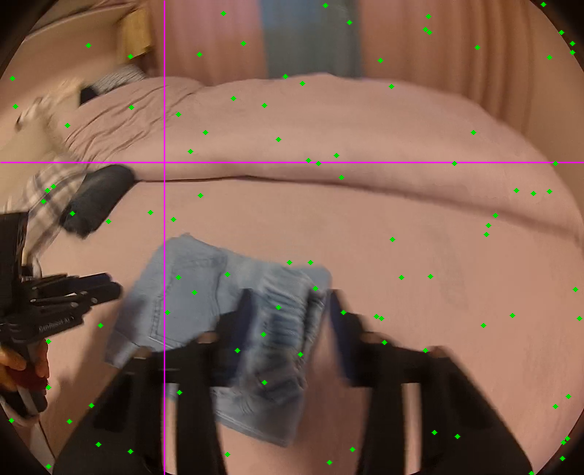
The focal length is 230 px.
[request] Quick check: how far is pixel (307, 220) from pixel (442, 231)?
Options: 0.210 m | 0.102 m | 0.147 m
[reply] 0.210 m
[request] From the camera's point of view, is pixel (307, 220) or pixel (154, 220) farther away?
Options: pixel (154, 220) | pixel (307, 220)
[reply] pixel (154, 220)
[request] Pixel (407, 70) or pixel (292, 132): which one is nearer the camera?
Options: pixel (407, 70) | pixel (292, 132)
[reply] pixel (292, 132)
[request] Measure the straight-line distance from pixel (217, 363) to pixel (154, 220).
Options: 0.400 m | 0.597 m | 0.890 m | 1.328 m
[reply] 0.400 m
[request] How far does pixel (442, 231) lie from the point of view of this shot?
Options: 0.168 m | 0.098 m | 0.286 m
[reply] 0.286 m
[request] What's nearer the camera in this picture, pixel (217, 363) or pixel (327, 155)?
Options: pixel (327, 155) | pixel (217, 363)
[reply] pixel (217, 363)
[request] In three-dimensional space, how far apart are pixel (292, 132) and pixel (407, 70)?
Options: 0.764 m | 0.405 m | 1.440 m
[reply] 0.764 m
